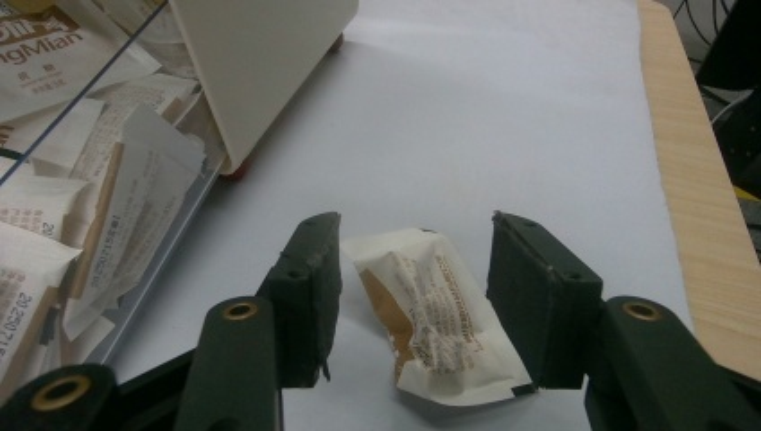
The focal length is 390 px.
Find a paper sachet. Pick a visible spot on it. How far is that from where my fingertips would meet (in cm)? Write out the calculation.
Where the fingertips would meet: pixel (410, 238), depth ≈ 11.2 cm
Paper sachet: pixel (460, 369), depth ≈ 11.5 cm
Forward = object depth - fingertip depth = 11.5 - 11.2 = 0.3 cm
Right of the fingertips ≈ 1.5 cm
Down from the fingertips ≈ 3.9 cm
Total distance = √(forward² + right² + down²) = √(0.3² + 1.5² + 3.9²) = 4.2 cm
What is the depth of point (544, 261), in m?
0.076
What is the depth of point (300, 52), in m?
0.184
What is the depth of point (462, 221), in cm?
16.3
